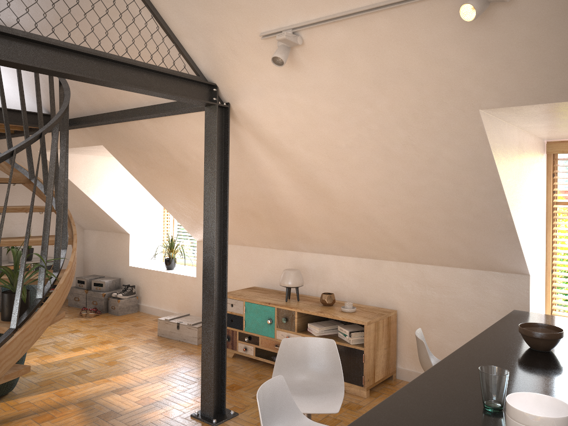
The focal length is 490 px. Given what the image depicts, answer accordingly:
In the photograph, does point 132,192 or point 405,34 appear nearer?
point 405,34

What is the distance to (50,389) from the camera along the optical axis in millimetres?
4204

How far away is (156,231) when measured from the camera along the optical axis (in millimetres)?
7565

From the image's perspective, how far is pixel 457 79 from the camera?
272cm

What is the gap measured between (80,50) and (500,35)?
2259 millimetres

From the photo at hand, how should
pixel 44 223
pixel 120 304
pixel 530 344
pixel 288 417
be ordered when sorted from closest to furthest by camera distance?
pixel 288 417
pixel 530 344
pixel 44 223
pixel 120 304

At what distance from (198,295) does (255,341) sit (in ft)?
5.33

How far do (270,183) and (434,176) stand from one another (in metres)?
1.53

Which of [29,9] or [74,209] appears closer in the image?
[29,9]

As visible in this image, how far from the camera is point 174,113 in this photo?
4.09 meters

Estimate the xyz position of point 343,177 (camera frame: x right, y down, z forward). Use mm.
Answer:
(472, -114, 3894)

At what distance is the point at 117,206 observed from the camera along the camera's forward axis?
23.1 ft

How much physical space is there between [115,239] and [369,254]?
4.33 m

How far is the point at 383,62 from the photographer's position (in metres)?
2.85

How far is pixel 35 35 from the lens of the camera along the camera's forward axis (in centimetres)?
266

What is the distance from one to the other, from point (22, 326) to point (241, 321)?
2.45 m

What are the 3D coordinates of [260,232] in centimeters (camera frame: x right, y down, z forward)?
(-25, 43, 530)

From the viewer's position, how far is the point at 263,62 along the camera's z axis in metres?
3.25

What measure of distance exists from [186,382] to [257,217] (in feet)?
5.56

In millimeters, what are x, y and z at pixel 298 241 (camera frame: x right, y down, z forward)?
(152, 506, 5090)

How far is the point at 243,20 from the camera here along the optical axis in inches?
120

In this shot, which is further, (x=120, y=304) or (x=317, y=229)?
(x=120, y=304)

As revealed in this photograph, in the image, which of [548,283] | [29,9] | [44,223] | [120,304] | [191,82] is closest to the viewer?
[44,223]
